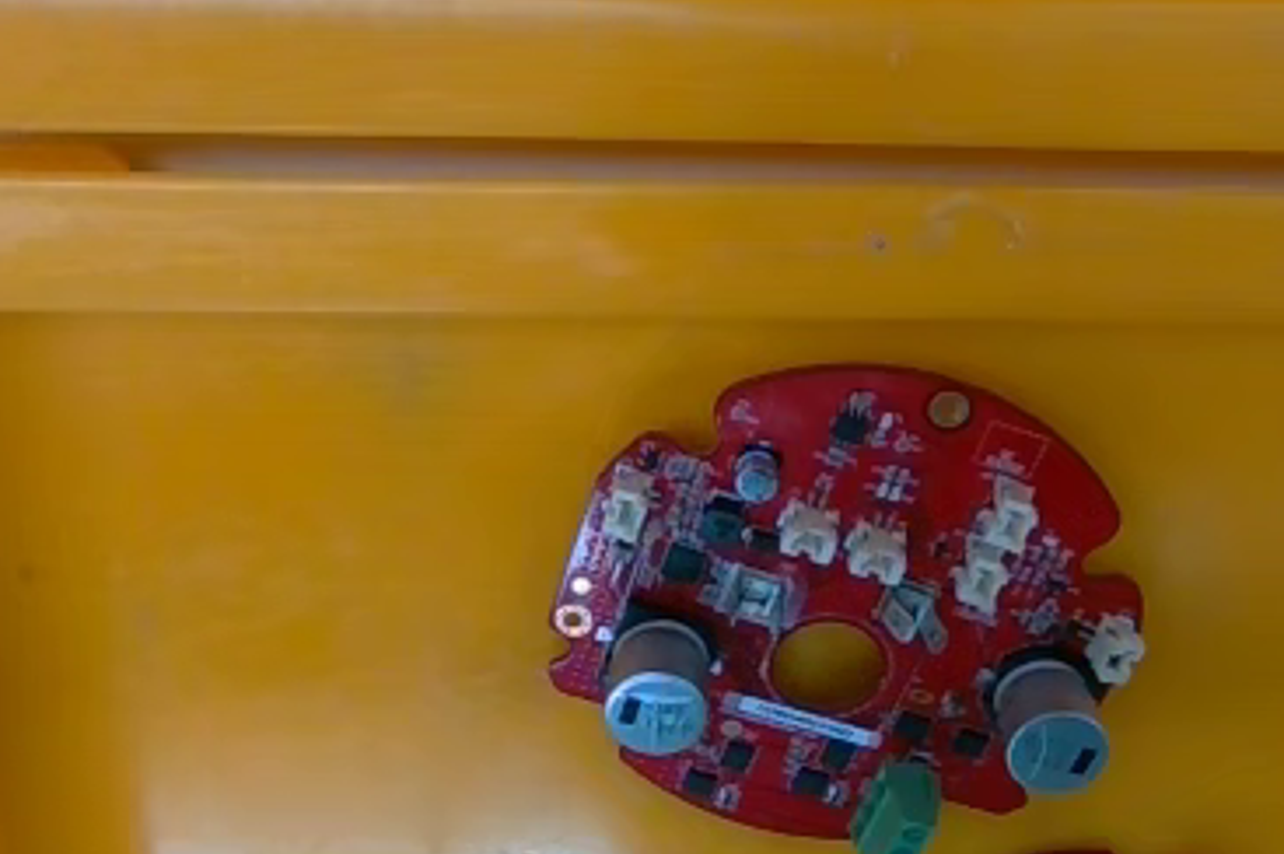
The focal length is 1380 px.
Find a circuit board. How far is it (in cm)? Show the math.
Pixel: (953, 537)
Edges: (558, 602), (1138, 602)
Span in pixels = 1138 - 558 = 580 px
Real span ≈ 9.5 cm
Depth = focal length × real span / span in pixels = 1380 × 9.5 / 580 = 22.6 cm
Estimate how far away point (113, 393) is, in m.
0.215
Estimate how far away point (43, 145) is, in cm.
14.3
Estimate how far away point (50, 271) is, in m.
0.145
